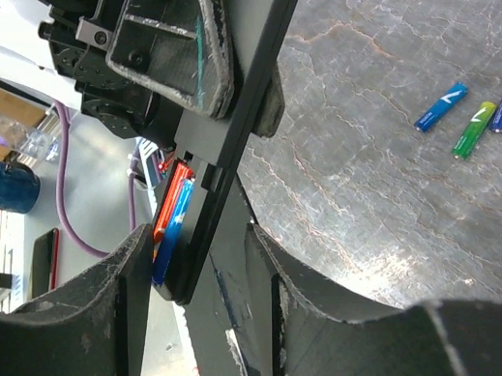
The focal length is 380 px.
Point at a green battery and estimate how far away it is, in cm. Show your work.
Location: (480, 121)
Edge pixels: (457, 158), (491, 102)
Apparent size = √((491 - 457)² + (158 - 102)²) = 66 px
Actual size ≈ 4.4 cm
Distance from the camera = focal length × actual size / apparent size = 380 × 4.4 / 66 = 25.3 cm
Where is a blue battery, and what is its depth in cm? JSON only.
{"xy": [458, 90], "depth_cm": 27.8}
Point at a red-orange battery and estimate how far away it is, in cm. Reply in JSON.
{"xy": [183, 172], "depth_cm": 14.5}
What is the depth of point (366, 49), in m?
0.352
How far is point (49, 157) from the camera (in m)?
0.759
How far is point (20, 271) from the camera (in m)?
0.689
